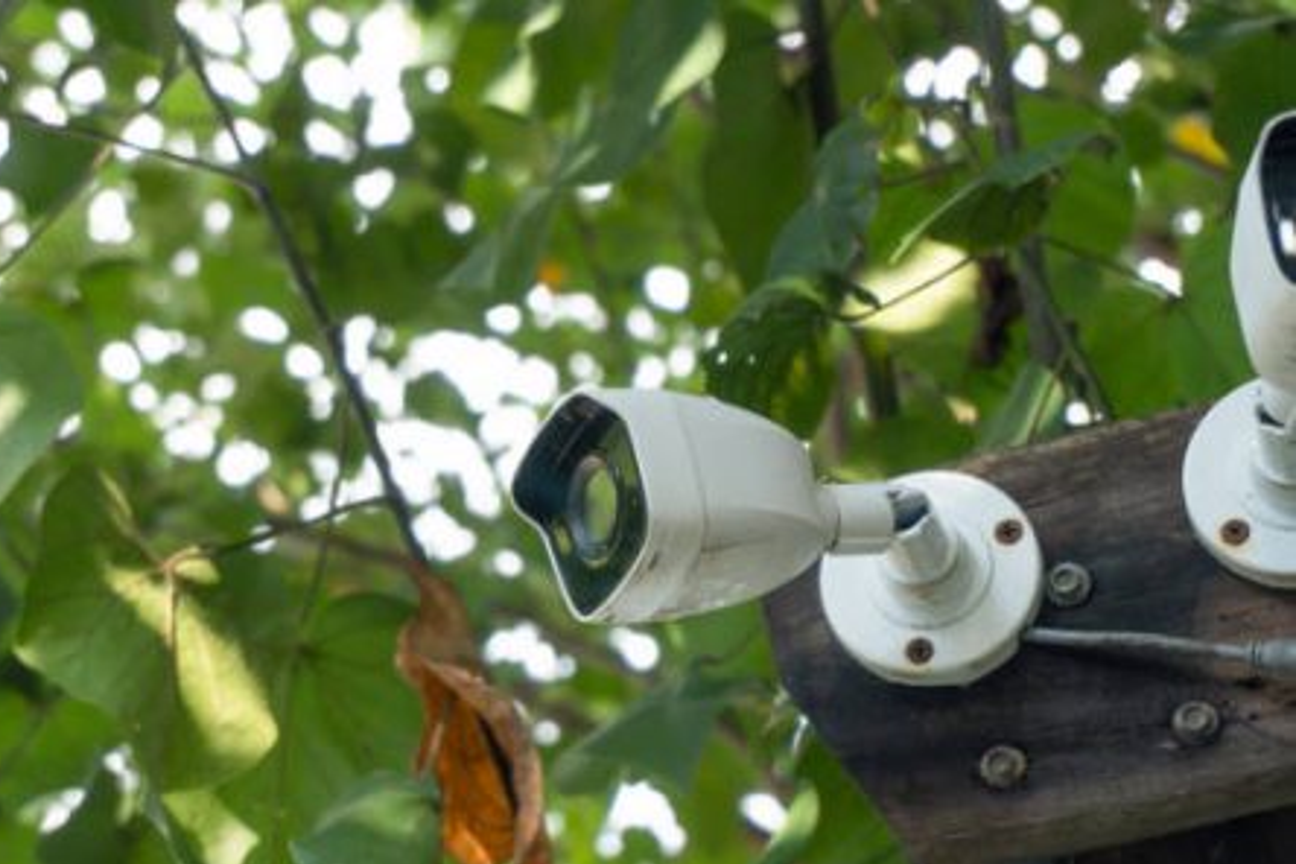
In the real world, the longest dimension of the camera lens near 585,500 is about 0.06 metres.
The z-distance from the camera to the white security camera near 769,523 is 1.23 metres.
